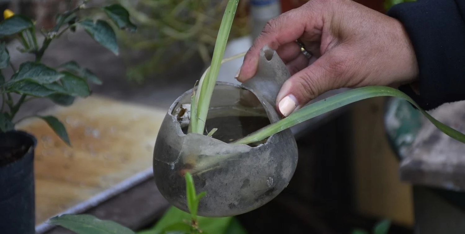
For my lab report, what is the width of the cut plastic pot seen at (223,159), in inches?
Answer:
Probably around 3.7 in.
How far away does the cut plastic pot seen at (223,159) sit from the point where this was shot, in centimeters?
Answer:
Around 48.6 cm.
